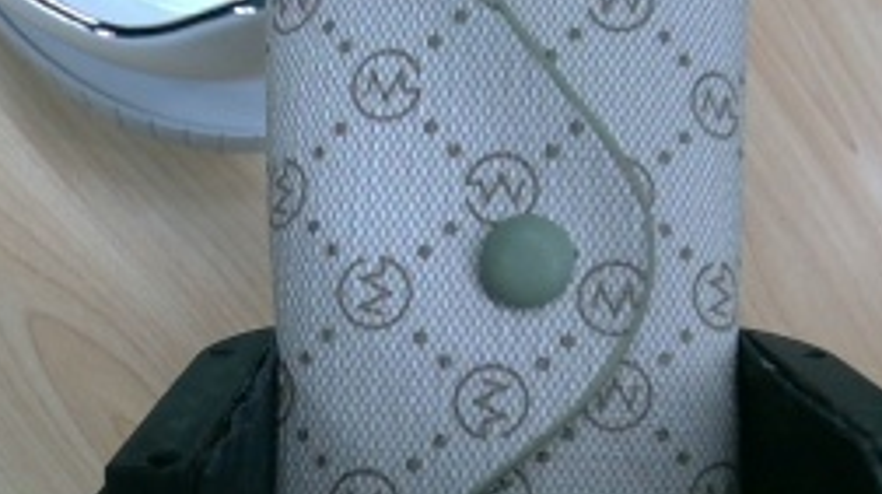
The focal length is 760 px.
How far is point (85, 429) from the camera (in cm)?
22.6
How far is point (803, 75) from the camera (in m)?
0.301
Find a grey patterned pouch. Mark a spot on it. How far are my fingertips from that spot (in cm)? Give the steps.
Where the fingertips would meet: pixel (499, 376), depth ≈ 11.2 cm
Grey patterned pouch: pixel (505, 264), depth ≈ 8.4 cm
Forward = object depth - fingertip depth = 8.4 - 11.2 = -2.8 cm
Right of the fingertips ≈ -0.2 cm
Down from the fingertips ≈ -1.4 cm
Distance = √(forward² + right² + down²) = √((-2.8)² + (-0.2)² + (-1.4)²) = 3.1 cm
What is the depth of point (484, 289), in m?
0.086
